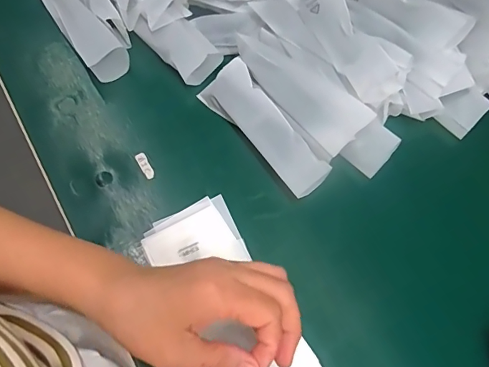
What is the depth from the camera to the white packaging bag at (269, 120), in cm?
43.1
